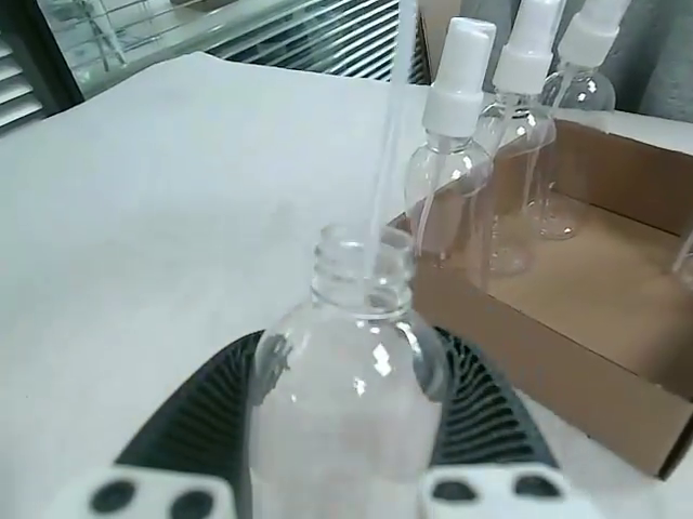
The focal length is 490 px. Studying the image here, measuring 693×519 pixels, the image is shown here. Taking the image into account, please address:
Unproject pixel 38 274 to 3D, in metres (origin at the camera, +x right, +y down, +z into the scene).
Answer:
(-0.245, 0.011, 0.378)

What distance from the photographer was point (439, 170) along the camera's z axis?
218 millimetres

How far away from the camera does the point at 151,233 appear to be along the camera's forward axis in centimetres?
40.0

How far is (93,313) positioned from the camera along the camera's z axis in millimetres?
334

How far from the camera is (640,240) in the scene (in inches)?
12.78

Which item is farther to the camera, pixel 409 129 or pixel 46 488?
pixel 409 129

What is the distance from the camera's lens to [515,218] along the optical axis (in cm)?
33.4

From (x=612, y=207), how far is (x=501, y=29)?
0.261m

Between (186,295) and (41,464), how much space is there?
4.86 inches

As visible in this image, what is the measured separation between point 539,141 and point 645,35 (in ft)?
0.819

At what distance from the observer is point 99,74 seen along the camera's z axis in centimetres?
77.3

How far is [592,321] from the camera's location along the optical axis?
0.913 ft

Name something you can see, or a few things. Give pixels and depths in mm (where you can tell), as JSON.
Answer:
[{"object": "thin tube", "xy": [390, 119]}, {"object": "cardboard wall", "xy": [541, 346], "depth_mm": 226}, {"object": "bottle", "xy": [347, 411]}]

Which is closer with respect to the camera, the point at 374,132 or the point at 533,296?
the point at 533,296

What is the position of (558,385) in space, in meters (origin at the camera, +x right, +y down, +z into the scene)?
(0.094, 0.058, 0.227)

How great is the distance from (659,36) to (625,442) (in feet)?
1.213

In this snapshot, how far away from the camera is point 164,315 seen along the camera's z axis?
320 millimetres
